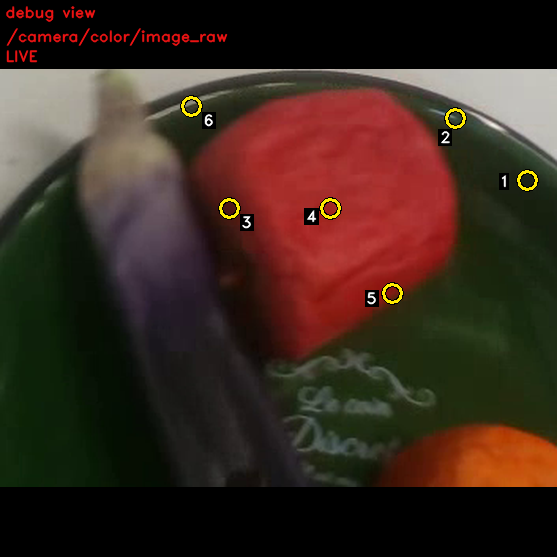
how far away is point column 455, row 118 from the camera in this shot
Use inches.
Approximately 11.8 inches.
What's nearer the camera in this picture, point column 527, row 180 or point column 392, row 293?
Point column 392, row 293.
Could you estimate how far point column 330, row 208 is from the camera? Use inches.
Approximately 9.7 inches.
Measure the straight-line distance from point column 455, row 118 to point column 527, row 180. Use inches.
Approximately 1.2 inches.
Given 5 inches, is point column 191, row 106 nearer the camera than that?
No.
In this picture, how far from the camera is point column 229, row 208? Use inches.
Approximately 9.8 inches.
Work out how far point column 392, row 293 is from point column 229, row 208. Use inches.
Approximately 2.0 inches.
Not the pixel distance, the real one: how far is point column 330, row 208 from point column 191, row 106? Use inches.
Approximately 2.4 inches.
